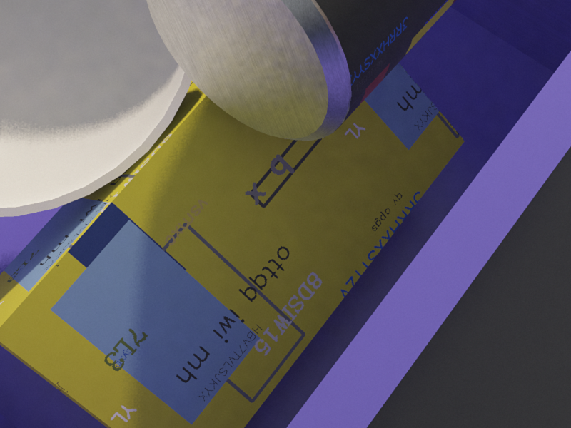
**Question:** Please tell me whether point (129, 331) or point (324, 369) is farther from the camera. Tell me briefly.
**Answer:** Looking at point (129, 331) and point (324, 369), the one further back is point (324, 369).

**Question:** Less than 0.3 m from the camera: is that where point (561, 162) is? Return a boolean.
**Answer:** false

**Question:** i need the depth for point (549, 400)
Use m. Tell me briefly.
**Answer:** Point (549, 400) appears at a camera distance of 0.349 m.

**Question:** the depth at point (396, 246)? Use m. Tell me briefly.
**Answer:** Point (396, 246) appears at a camera distance of 0.368 m.

